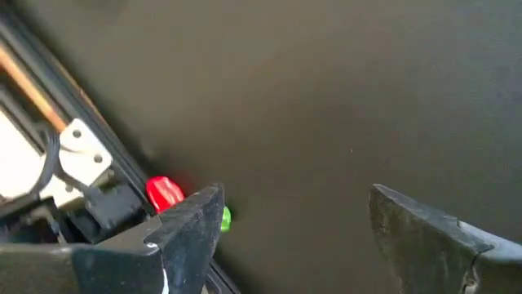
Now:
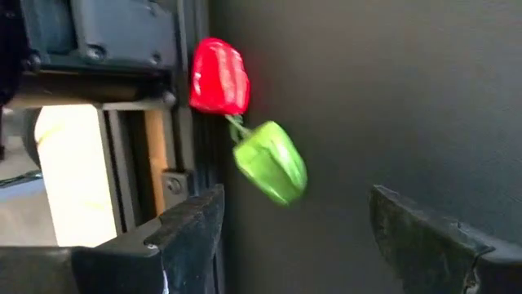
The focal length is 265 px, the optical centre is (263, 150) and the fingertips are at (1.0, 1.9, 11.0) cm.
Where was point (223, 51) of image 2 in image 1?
[160, 182]
